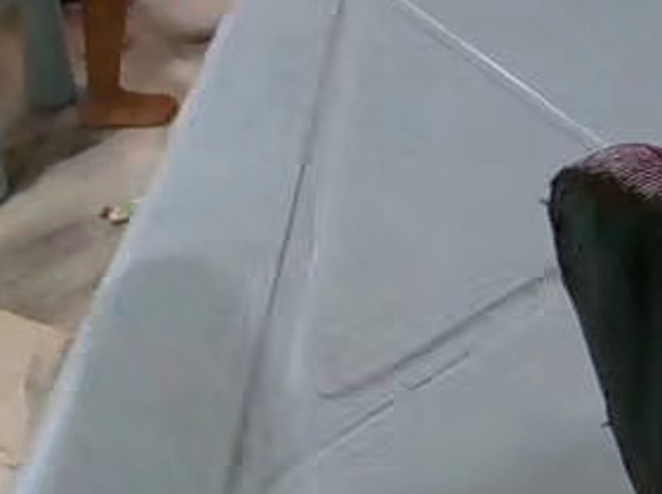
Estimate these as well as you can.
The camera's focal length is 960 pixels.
Q1. Tell me how far it is between the spot at (462, 349) and the spot at (342, 424). [centimetres] Tell me briefly.
A1. approx 2.6cm

Q2. Is the spot at (276, 271) less than 8cm from the camera?
A2. no

Q3. Does the camera see the spot at (151, 290) from a shorter distance than the spot at (646, 335)?
A3. no

Q4. Tell me whether the spot at (587, 201) is closer to the camera than the spot at (140, 318).
A4. yes

Q5. For this image, determine the depth of the spot at (342, 424). [centimetres] Tell me briefly.
A5. Around 14.5cm.

